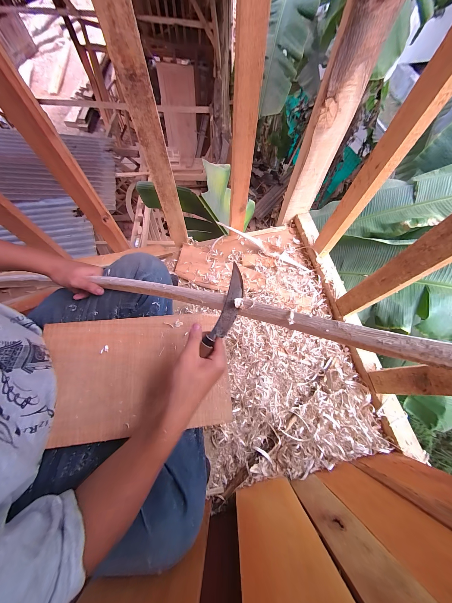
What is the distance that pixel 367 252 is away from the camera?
1.159 m

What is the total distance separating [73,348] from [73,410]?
10.3 centimetres

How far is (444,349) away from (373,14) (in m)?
0.547

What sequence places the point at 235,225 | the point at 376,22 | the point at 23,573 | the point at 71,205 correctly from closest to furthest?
the point at 23,573 < the point at 376,22 < the point at 235,225 < the point at 71,205

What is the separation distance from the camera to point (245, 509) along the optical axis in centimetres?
36.1

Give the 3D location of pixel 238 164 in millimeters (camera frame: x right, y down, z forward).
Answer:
(30, -338, 484)

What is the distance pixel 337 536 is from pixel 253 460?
0.655ft

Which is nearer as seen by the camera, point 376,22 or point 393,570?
point 393,570

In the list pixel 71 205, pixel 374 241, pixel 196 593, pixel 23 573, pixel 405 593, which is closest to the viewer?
pixel 23 573

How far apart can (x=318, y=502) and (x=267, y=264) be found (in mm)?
570

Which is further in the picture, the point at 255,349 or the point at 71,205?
the point at 71,205

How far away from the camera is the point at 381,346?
0.206 meters

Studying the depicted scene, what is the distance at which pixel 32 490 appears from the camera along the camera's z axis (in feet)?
0.966

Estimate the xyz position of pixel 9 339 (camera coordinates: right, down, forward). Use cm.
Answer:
(-27.9, 4.9, 25.2)

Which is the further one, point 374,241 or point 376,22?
point 374,241

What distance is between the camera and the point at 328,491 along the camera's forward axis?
367 mm

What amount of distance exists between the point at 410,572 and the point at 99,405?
440 millimetres

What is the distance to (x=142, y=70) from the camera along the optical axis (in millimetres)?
321

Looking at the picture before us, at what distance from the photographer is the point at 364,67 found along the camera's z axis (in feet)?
1.256

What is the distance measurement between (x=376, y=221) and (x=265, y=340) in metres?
1.186

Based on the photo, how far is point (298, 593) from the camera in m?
0.211

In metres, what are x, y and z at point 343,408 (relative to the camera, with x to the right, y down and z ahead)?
(0.290, 0.264, 0.485)

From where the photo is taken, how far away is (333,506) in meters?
0.326
